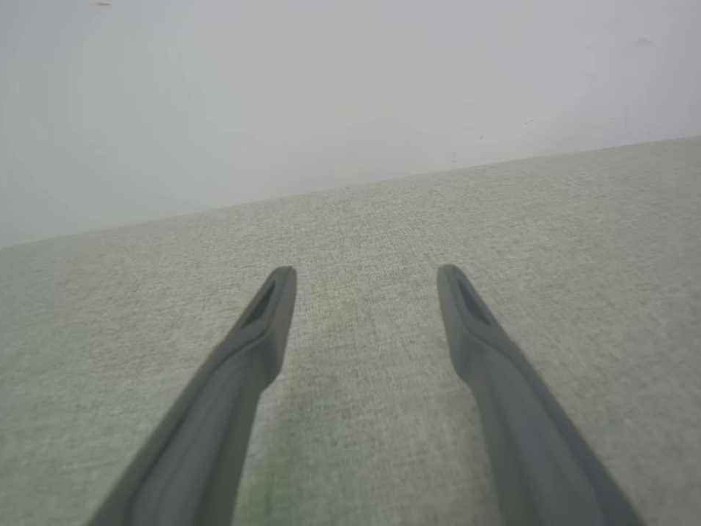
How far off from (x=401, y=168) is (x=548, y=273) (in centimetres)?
37.5

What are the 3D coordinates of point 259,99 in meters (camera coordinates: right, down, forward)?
(-0.105, -0.191, 0.417)

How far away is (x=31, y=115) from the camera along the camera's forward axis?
0.399 meters

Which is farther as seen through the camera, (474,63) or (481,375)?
(474,63)

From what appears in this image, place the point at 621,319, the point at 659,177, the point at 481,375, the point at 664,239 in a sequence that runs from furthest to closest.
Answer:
the point at 659,177 → the point at 664,239 → the point at 621,319 → the point at 481,375

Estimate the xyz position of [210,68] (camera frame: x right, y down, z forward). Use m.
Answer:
(-0.153, -0.215, 0.393)

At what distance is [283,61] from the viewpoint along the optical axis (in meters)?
0.398

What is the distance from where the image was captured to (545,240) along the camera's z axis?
0.526ft

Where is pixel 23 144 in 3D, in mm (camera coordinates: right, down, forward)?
(-375, -136, 416)

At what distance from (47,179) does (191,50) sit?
241mm

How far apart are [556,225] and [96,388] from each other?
208mm

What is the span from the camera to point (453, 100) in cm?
44.5

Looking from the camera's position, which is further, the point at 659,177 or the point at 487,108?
the point at 487,108

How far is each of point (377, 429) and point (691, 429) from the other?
85 millimetres

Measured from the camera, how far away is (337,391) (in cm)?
11.4

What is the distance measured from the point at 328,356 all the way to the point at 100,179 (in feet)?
1.510

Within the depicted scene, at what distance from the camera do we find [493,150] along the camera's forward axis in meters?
0.492

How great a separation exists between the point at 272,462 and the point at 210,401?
0.142 feet

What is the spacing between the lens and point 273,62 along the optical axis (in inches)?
15.64

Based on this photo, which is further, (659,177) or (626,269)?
(659,177)

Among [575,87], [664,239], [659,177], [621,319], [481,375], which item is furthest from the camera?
[575,87]

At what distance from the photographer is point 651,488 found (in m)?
0.078

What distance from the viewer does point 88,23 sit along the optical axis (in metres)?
0.357
